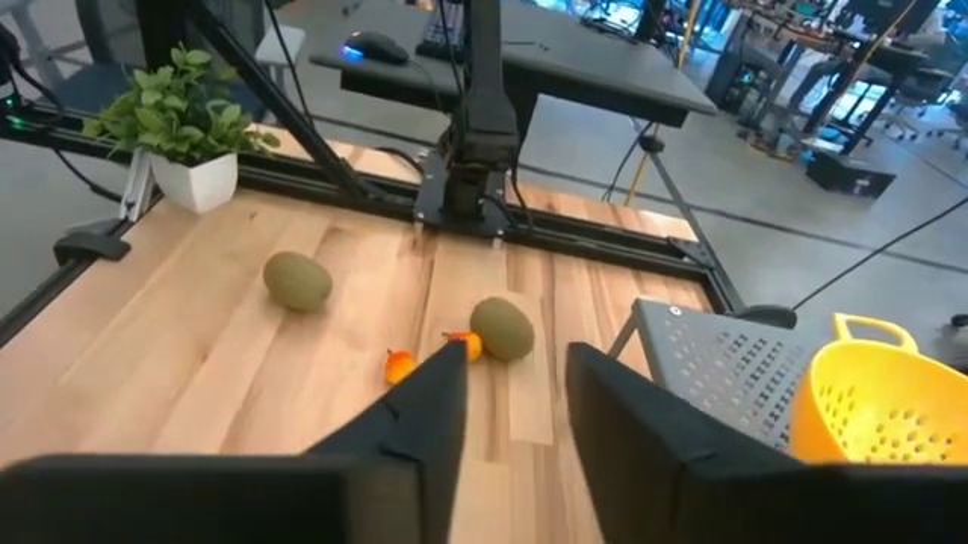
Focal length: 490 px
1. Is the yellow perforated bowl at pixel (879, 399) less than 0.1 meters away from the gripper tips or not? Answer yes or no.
no
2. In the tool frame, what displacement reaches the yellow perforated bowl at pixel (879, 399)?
right: 0.229 meters / down: 0.117 meters / forward: 0.155 meters
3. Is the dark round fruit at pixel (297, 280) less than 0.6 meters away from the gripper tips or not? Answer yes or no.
yes
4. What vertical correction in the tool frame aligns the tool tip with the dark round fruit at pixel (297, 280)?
down: 0.116 meters
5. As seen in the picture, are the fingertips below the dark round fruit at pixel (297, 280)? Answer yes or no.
yes
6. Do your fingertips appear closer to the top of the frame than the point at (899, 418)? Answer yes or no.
yes
